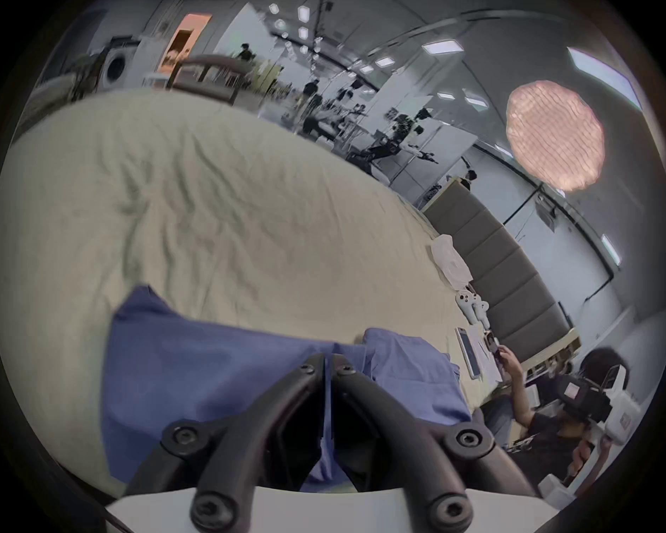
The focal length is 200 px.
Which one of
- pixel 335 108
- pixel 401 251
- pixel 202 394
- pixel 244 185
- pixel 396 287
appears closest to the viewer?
pixel 202 394

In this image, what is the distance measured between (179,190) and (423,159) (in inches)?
116.41

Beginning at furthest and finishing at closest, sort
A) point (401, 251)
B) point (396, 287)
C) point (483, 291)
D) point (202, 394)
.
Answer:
point (483, 291), point (401, 251), point (396, 287), point (202, 394)

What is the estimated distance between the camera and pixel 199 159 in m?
0.286

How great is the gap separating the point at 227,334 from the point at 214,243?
0.113 meters

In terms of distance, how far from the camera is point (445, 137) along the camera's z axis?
2532mm

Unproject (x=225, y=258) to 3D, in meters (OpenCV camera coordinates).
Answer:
(-0.122, -0.009, 0.207)

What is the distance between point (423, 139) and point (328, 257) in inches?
155.69

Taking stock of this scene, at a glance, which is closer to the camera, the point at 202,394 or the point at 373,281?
the point at 202,394

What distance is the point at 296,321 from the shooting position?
0.215m

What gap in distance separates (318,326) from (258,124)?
0.810 m

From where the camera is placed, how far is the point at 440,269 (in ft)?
2.309

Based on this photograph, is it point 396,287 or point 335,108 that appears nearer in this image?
point 396,287

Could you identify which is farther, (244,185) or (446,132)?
(446,132)

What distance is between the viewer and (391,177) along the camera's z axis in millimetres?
3545

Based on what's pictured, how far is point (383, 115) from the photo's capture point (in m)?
4.582

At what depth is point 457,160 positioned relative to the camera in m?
2.280

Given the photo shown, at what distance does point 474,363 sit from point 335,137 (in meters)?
4.151

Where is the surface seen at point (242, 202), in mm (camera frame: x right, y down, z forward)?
(-142, -100, 284)

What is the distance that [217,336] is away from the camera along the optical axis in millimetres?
149

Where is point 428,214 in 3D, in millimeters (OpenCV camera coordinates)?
(660, -362, 1260)

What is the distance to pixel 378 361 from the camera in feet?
0.713

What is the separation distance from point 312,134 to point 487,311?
3.984 metres
